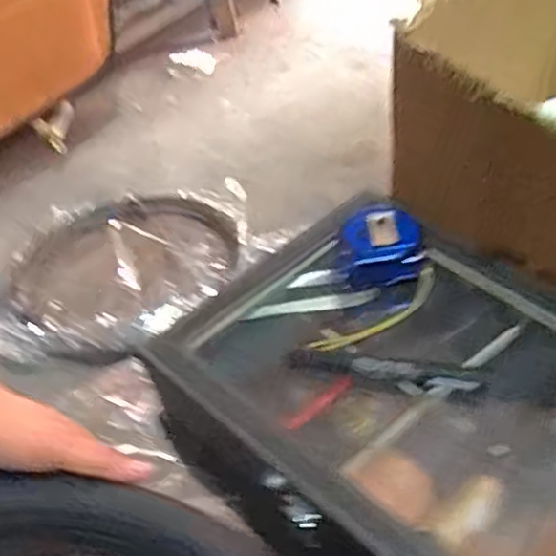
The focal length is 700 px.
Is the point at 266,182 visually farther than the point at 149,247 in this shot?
Yes

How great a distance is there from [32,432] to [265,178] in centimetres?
115.9

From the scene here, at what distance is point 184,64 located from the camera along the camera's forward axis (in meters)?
1.792

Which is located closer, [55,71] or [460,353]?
[460,353]

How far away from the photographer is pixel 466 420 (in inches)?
18.85

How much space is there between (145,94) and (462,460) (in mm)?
1523

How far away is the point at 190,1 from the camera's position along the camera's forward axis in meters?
1.715

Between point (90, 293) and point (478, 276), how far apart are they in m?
0.866

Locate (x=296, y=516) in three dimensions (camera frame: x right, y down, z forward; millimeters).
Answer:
(13, 151, 426)

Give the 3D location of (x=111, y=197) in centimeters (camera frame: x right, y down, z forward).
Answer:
(-31.4, -14.8, 147.6)

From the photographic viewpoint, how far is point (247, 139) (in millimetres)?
1667

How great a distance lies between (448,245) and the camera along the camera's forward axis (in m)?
0.547

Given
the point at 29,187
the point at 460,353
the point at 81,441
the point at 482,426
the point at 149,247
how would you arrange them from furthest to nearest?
the point at 29,187, the point at 149,247, the point at 460,353, the point at 482,426, the point at 81,441

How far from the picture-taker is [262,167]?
60.93 inches

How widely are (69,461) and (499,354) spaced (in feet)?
1.006

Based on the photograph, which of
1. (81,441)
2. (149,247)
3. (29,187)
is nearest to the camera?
(81,441)

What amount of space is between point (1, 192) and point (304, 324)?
1.134 metres

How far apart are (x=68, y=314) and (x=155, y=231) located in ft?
0.805

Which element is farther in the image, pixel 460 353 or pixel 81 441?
pixel 460 353

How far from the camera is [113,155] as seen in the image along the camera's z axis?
1.596m

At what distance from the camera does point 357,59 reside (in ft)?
5.779

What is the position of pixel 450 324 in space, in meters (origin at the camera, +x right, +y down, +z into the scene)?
(0.139, 0.038, 0.540)

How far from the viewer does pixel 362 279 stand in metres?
0.533
